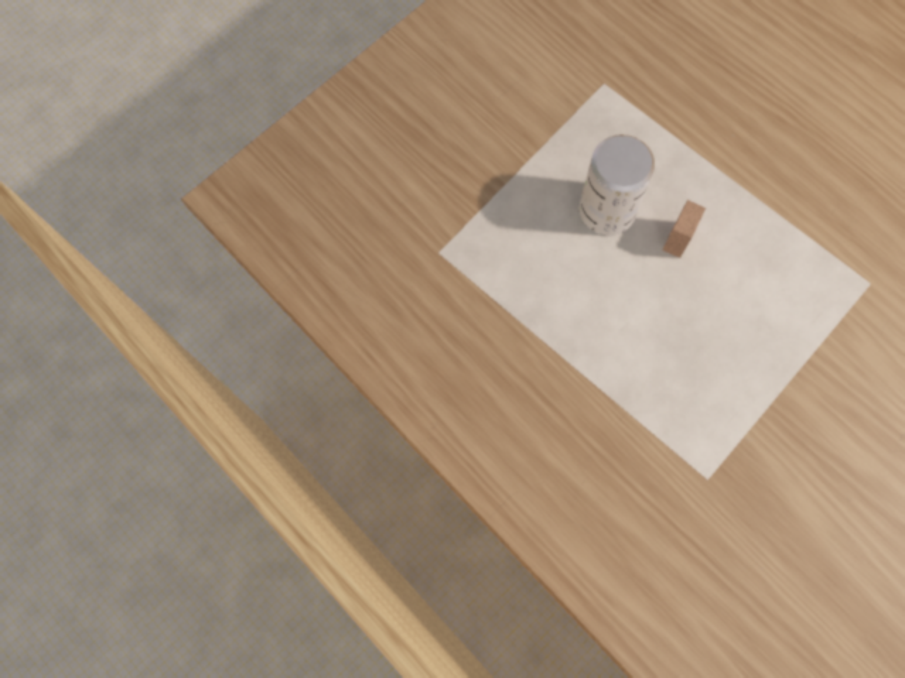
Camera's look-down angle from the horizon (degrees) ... 73 degrees
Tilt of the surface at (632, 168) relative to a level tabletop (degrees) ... 0 degrees
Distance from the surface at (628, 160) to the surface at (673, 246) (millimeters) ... 131 mm
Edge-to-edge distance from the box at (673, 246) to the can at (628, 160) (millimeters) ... 43 mm
